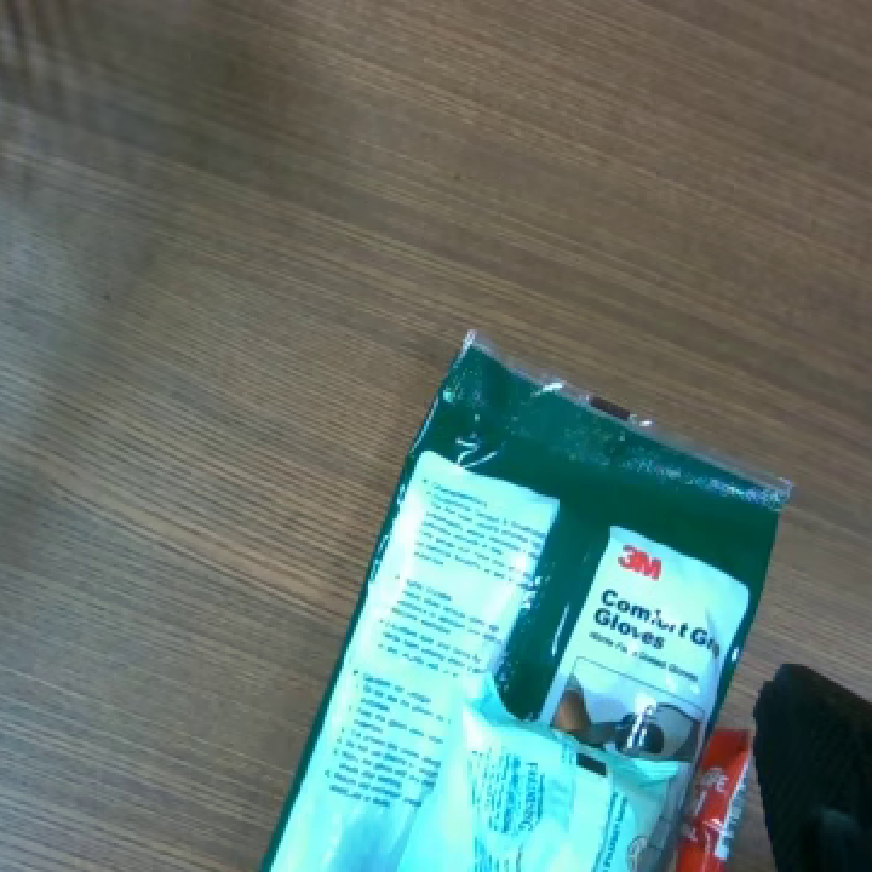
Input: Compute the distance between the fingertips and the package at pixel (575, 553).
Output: The gap is 19.2cm.
